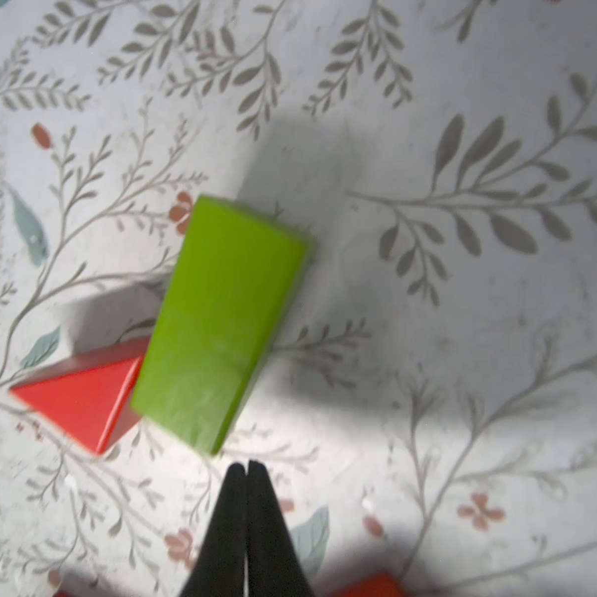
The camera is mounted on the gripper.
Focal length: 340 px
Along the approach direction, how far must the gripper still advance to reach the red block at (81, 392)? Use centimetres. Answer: Close to 1.7 cm.
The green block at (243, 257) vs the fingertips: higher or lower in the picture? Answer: The green block at (243, 257) is higher in the picture.
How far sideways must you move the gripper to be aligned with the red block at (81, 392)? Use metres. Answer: Something like 0.053 m left.
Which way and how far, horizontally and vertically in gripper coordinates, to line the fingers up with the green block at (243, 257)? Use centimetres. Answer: You'd move 0.2 cm left and 5.9 cm up.
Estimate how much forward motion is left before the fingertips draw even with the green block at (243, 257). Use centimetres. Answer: It's 1.4 cm.
